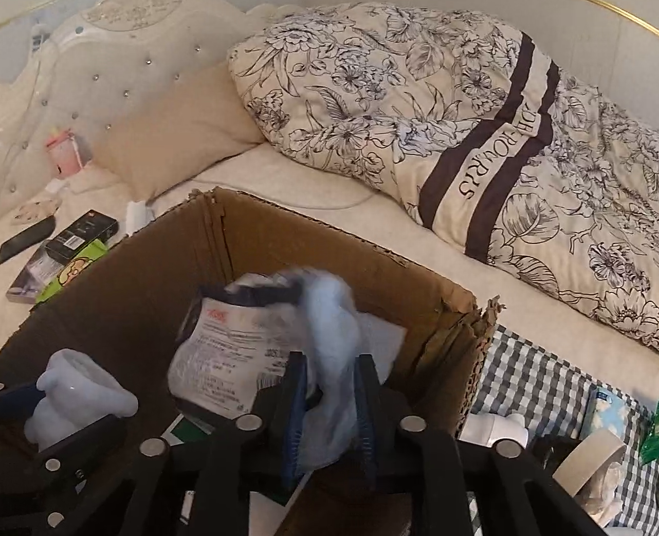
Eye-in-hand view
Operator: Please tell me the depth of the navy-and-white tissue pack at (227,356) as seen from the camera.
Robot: 15.9 cm
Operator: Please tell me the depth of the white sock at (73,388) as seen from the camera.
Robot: 9.4 cm
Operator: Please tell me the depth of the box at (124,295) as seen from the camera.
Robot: 19.3 cm
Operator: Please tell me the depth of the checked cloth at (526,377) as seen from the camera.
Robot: 27.1 cm
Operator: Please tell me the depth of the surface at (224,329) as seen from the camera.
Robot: 16.9 cm
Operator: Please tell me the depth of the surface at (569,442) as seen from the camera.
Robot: 17.3 cm
